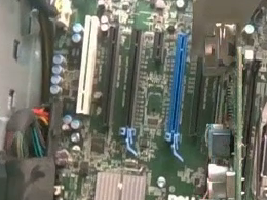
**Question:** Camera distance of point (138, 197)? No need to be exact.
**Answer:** 36 centimeters

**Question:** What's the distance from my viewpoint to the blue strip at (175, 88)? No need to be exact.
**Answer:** 37 centimeters

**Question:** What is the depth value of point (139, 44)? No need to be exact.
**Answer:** 38 centimeters

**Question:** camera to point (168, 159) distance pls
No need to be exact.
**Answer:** 37 centimeters

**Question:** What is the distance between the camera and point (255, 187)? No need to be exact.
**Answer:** 36 centimeters

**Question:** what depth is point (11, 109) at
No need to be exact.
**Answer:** 33 centimeters

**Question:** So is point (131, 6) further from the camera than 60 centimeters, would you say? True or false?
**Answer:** false

